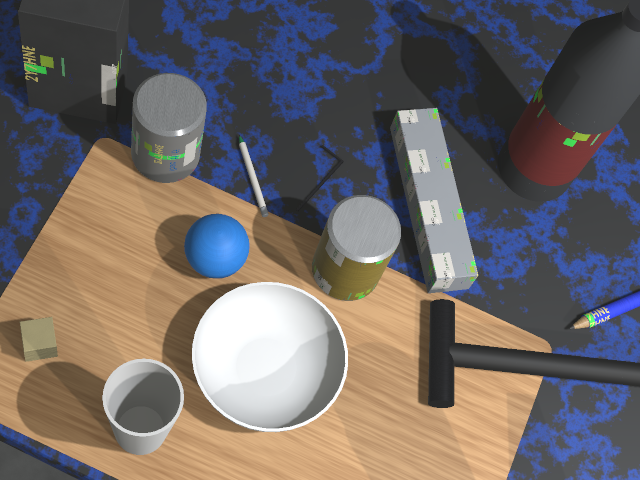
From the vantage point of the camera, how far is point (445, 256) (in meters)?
1.26

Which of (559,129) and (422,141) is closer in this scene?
(559,129)

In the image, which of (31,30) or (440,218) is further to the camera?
(440,218)

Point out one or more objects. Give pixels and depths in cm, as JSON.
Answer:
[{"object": "cup", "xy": [142, 404], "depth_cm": 117.3}, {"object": "can", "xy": [355, 247], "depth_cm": 116.8}]

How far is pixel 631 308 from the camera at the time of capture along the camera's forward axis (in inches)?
51.27

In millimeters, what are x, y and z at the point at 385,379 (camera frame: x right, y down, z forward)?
(67, 144, 1234)

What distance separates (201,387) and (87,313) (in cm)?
15.0

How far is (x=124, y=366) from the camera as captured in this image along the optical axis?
108.3 cm

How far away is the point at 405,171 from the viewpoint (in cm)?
131.6

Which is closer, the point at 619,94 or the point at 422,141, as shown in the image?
the point at 619,94

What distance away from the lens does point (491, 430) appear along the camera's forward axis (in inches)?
48.40

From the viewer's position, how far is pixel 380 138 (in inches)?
53.27

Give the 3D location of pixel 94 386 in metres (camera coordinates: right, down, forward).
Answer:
(-0.223, 0.145, 1.182)

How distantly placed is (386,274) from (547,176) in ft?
0.67

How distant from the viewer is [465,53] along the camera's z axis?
142.0cm

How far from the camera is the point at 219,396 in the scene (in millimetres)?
1182

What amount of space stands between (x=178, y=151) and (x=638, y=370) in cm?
53.1

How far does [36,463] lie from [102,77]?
1046mm
